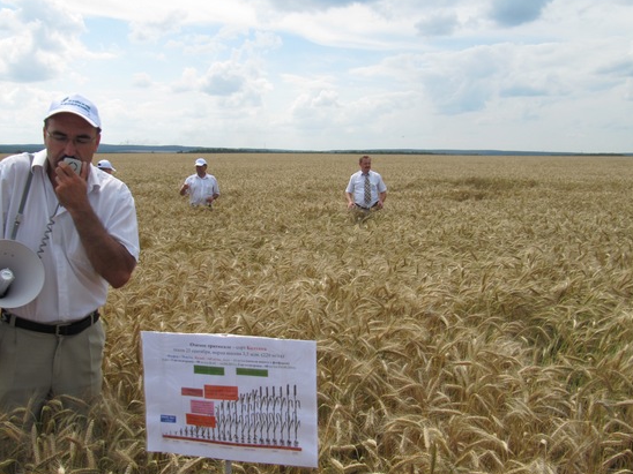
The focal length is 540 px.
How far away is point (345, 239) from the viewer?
24.4 feet

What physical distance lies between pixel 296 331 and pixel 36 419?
5.10ft

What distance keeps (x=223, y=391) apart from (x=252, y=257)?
4764 millimetres

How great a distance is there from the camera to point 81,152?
8.05 feet

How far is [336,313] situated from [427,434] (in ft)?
5.41

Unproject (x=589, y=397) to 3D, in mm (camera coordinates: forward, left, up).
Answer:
(2726, -1361, -801)

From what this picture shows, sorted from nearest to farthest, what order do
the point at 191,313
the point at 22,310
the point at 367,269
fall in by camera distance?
the point at 22,310 < the point at 191,313 < the point at 367,269

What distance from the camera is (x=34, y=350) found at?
2532 mm

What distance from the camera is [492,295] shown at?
14.9 ft

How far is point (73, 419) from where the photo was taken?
2.54 m

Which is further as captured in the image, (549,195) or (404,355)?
(549,195)

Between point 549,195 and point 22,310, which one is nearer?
point 22,310

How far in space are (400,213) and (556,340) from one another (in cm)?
756

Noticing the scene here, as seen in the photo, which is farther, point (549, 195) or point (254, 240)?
point (549, 195)

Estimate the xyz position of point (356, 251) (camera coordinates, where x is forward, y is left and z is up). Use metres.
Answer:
(6.71, -0.49, -0.19)

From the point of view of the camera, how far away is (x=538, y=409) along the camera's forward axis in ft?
9.14

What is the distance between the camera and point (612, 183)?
25466mm

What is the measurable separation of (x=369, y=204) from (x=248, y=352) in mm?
8660

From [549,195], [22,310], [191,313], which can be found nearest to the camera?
[22,310]

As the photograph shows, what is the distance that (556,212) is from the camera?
11378mm

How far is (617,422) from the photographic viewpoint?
262 cm

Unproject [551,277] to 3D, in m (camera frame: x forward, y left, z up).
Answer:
(5.31, -2.29, -0.39)

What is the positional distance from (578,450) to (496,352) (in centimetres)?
88
